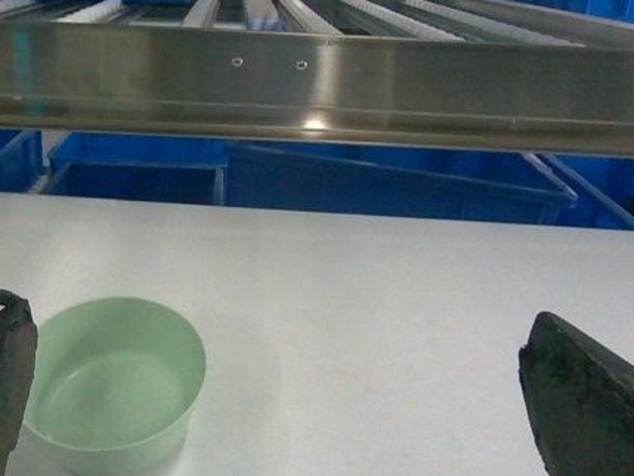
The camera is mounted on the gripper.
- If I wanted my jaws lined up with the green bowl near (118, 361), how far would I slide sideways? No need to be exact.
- Left by 9 cm.
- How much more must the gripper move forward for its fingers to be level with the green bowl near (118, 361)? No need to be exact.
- Approximately 22 cm.
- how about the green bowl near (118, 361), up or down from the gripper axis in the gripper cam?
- Down.
